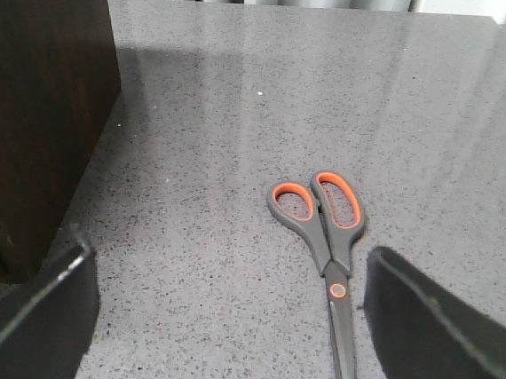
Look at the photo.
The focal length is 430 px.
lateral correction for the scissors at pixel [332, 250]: Right.
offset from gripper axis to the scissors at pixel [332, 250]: 7.3 cm right / 11.0 cm down.
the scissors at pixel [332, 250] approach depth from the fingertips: 18.2 cm.
